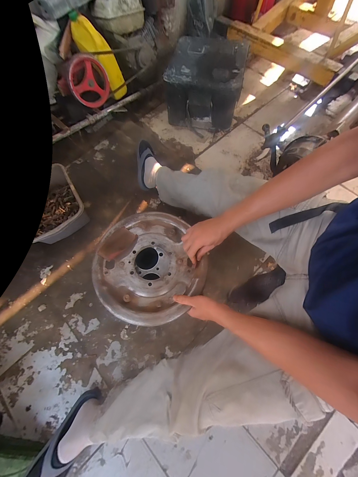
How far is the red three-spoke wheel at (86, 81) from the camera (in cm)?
81.4
